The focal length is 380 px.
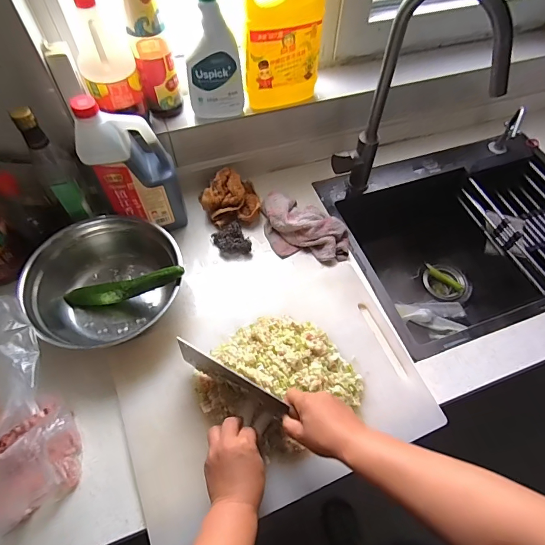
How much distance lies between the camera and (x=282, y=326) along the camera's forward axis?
2.140 ft

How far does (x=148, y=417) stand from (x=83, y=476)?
0.116 m

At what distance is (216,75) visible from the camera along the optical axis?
70.4 centimetres

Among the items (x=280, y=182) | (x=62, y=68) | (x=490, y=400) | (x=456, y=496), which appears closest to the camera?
(x=456, y=496)

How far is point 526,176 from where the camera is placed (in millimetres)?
984

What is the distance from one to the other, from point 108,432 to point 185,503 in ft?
0.521

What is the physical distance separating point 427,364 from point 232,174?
53.0 cm

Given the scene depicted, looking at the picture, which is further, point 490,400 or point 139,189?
point 490,400

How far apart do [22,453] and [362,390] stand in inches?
18.86

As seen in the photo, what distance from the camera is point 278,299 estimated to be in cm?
71.3

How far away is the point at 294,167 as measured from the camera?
0.929 meters

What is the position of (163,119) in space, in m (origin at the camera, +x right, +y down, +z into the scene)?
(-0.215, -0.301, 0.765)

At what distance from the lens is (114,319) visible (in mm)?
693

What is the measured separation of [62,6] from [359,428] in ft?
2.567

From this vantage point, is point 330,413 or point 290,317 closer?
point 330,413

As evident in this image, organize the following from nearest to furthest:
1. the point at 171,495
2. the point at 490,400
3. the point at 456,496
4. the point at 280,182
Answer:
the point at 456,496
the point at 171,495
the point at 280,182
the point at 490,400

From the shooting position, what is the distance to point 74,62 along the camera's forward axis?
2.154 feet

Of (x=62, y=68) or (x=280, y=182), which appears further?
(x=280, y=182)

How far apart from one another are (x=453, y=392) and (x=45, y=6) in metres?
0.918

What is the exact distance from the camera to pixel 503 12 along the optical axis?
49.7 centimetres

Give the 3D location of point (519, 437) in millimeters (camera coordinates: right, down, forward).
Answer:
(1159, 778, 1706)

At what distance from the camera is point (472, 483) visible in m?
0.344

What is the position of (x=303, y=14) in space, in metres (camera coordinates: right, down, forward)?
(0.055, -0.444, 0.668)
